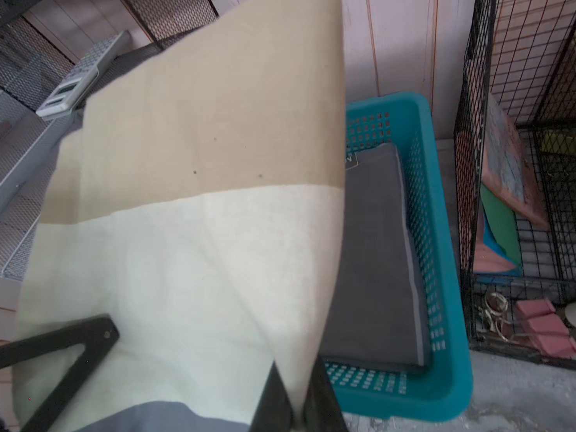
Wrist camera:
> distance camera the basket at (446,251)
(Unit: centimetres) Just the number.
23.7
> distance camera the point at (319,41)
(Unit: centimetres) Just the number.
9.4
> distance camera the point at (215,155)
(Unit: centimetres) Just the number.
11.2
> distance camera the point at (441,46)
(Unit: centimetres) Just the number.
33.8
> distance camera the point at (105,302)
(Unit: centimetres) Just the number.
16.9
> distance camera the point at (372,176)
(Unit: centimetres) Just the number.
35.7
